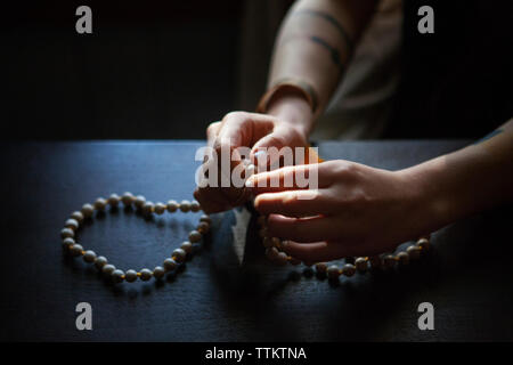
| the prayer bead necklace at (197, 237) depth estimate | 77 centimetres |
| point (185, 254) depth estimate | 75 centimetres |
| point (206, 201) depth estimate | 76 centimetres |
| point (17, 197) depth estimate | 82 centimetres |
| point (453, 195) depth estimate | 73 centimetres |
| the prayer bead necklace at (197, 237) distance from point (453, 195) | 25 centimetres |
